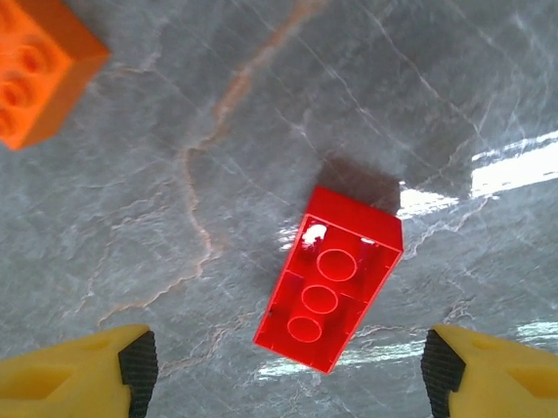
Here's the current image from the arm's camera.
1. Tell me the distance from the viewpoint to the spot at pixel column 455, row 116.
0.112 m
2. Estimate how far from the lens the red brick at column 327, row 279 is.
0.128 m
3. Compare the depth of the spot at pixel column 178, row 80 and the spot at pixel column 407, row 314; which is closer to the camera?
The spot at pixel column 178, row 80
4. how far away is the spot at pixel column 191, row 219 from the camera in this shot
0.157 m
5. Which sits closer to the camera, the spot at pixel column 395, row 403 or the spot at pixel column 473, row 121, in this frame?
The spot at pixel column 473, row 121
6. Less than 0.4 m from the camera: is that where the spot at pixel column 238, row 334 is?
Yep
